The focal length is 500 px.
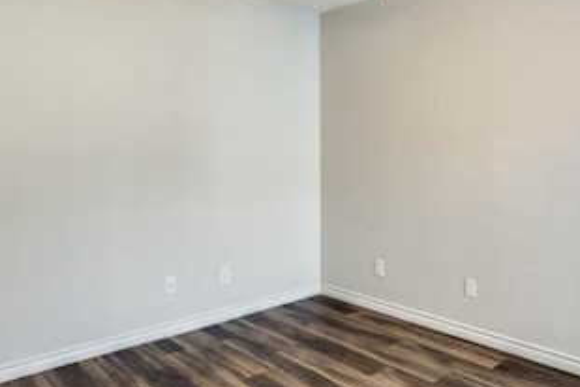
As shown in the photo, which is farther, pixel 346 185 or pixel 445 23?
pixel 346 185

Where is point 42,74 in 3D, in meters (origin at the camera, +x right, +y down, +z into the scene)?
(-1.35, -0.68, 2.94)

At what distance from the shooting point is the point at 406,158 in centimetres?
350

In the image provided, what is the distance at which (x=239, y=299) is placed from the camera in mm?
3859

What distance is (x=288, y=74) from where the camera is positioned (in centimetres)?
399

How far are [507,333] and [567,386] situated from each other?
472mm

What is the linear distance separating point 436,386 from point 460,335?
0.68m

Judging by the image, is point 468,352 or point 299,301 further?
point 299,301

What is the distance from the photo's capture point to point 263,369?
2962 millimetres

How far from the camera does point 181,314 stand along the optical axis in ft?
11.7

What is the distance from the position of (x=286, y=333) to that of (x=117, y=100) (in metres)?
1.86

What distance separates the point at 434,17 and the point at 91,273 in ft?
8.92

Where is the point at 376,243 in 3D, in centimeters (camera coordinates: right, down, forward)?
(69, 37, 379)

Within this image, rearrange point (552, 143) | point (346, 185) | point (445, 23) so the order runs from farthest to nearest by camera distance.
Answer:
point (346, 185) > point (445, 23) > point (552, 143)

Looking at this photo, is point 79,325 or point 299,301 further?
point 299,301

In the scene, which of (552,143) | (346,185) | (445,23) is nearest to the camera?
(552,143)

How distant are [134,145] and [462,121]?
2.11 m

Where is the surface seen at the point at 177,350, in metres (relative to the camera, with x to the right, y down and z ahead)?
(-0.66, 0.95, 3.29)

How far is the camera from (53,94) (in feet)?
9.77

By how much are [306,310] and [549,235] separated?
6.30 ft

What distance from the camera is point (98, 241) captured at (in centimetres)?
321

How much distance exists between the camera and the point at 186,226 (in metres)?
3.56

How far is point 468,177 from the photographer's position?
310 cm
